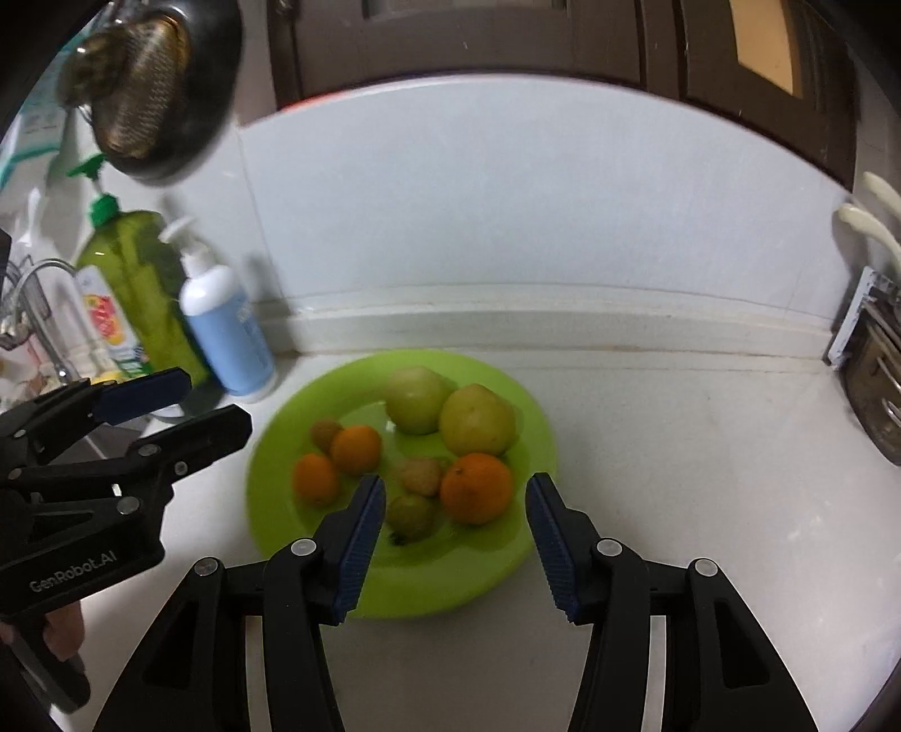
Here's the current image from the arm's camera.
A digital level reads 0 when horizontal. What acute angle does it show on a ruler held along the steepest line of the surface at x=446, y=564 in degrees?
Approx. 18°
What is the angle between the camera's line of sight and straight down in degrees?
Approx. 50°
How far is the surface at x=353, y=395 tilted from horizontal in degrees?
Approx. 26°
